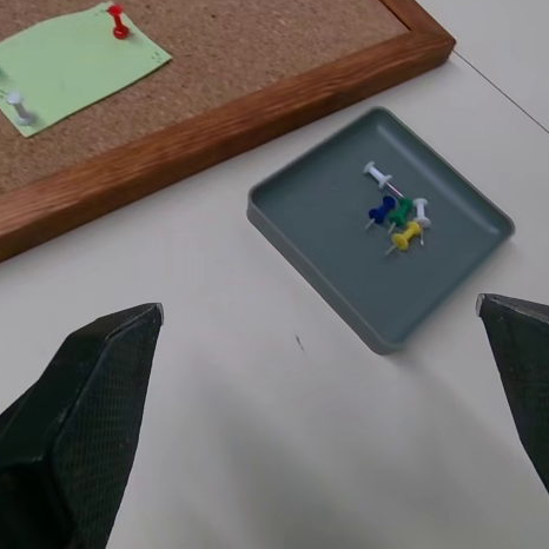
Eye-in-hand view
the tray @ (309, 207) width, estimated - 9 centimeters.
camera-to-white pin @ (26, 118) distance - 20 centimeters.
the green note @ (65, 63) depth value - 21 centimeters.
